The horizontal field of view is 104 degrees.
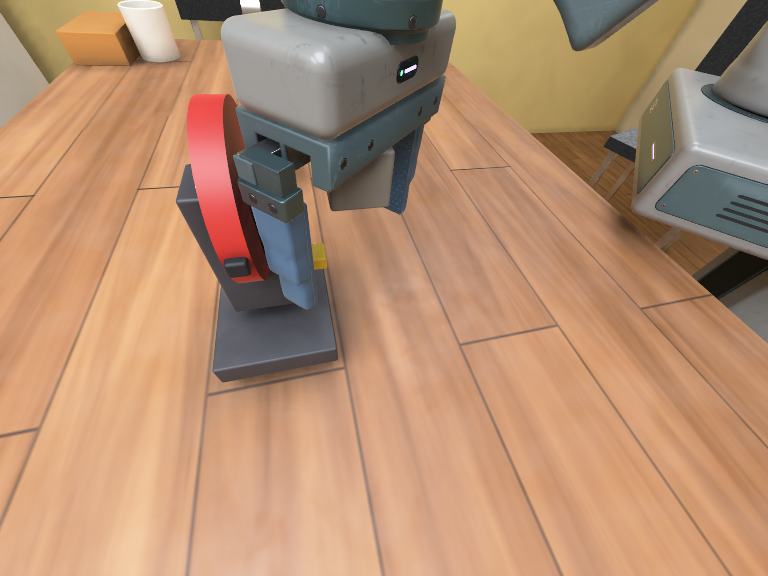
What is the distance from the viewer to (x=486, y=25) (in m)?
1.73

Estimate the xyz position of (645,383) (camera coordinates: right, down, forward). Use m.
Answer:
(0.241, 0.088, 0.276)

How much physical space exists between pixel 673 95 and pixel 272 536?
699 millimetres

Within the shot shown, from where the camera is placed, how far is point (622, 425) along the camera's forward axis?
25.1 cm

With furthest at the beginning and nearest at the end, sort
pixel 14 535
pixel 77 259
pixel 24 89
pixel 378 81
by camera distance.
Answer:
pixel 24 89
pixel 77 259
pixel 14 535
pixel 378 81

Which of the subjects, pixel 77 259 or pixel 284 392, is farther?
pixel 77 259

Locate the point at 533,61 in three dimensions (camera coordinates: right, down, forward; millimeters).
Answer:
(971, -1471, 1948)

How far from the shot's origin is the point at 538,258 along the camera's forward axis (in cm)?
37.0

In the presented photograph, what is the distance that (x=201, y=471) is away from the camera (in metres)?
0.21

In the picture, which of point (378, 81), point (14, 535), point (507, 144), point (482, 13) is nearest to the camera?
point (378, 81)

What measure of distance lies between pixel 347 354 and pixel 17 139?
0.59m

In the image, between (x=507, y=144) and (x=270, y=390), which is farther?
(x=507, y=144)

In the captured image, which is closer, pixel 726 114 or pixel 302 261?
pixel 302 261

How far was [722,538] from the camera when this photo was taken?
0.21m

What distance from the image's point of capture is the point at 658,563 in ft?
0.64

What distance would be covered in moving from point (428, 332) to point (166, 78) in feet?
2.47

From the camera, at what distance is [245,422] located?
228 millimetres

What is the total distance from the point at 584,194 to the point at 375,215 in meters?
0.34

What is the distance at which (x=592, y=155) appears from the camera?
221.1 centimetres

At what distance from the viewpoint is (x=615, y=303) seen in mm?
335

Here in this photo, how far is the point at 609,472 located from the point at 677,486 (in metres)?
0.05

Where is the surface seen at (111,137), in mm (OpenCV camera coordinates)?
(-417, -230, 459)

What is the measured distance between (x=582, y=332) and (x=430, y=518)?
0.23 metres
